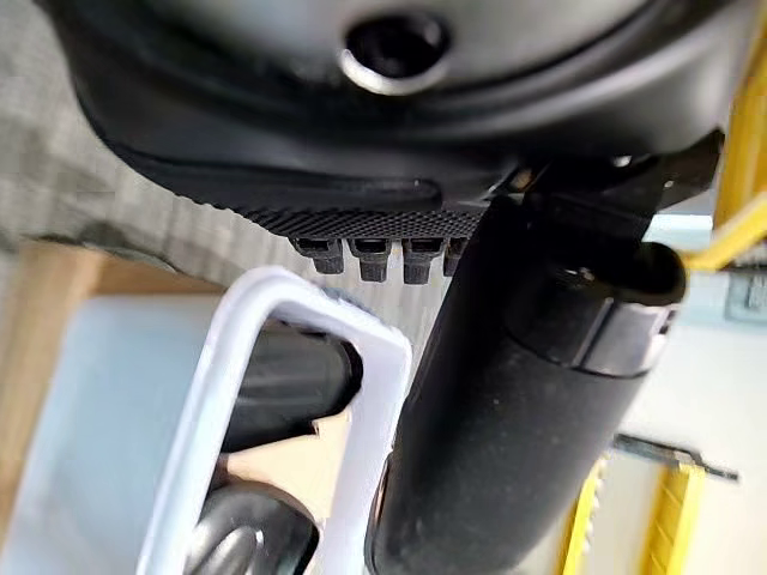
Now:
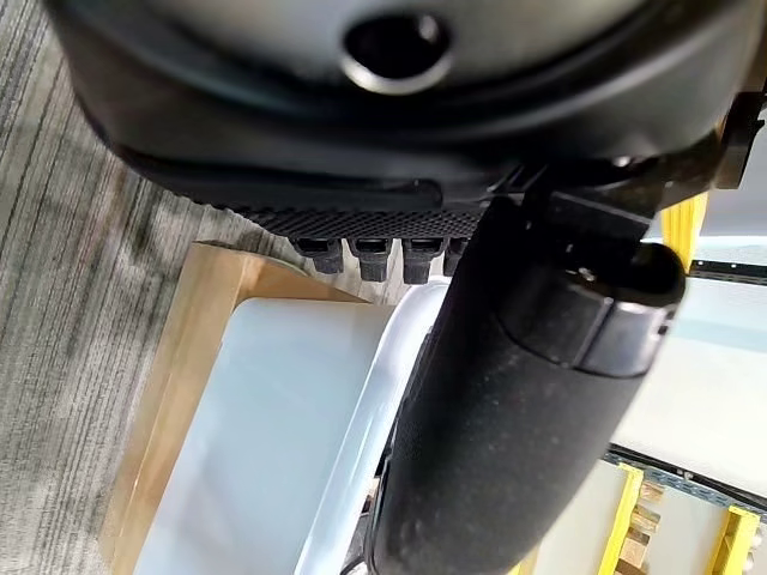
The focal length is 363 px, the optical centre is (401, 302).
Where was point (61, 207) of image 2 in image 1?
out of view
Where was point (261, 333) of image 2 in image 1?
[106, 332]
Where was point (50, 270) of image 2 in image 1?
out of view
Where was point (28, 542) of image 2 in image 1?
out of view
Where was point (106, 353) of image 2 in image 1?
out of view
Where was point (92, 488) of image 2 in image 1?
out of view
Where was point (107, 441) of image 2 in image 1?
out of view
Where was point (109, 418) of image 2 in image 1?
out of view
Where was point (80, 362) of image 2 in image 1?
out of view
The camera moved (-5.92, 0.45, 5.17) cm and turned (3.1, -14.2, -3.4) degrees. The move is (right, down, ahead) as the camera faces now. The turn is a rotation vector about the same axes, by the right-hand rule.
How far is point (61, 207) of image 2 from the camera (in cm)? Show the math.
Match in image 1: out of view, so can't triangulate
Estimated depth ≈ 43.0 cm
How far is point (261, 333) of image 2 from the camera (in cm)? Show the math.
Match in image 1: (106, 332)
Lens distortion: small
With the camera's turn undone = (106, 332) rotated by (-3.1, 14.2, 3.4) degrees = (230, 333)
Disparity in x = 230 - 261 = -31 px
Pixels from centre = 230 - 401 = -171 px
Depth = (focal length × move right - pixels from centre × move ahead) / disparity = (363 × (-5.92) - (-171) × 5.17) / (-31) = (-2148.96 - (-884.07)) / (-31) = -1264.89 / (-31) = 40.8 cm
